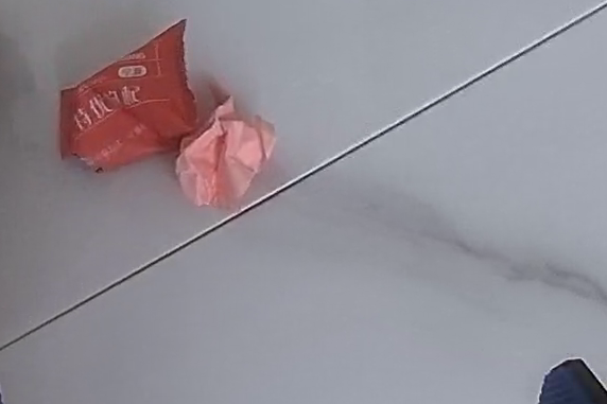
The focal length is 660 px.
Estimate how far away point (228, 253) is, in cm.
25.9
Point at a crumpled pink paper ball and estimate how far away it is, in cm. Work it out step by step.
Location: (225, 152)
Edges: (192, 203), (253, 115)
Span in pixels = sqrt((253 - 192)^2 + (203 - 115)^2) = 107 px
Real span: about 4.2 cm
Distance from the camera = focal length * real span / span in pixels = 660 * 4.2 / 107 = 25.9 cm
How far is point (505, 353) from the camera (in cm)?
22.7
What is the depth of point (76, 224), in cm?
27.5
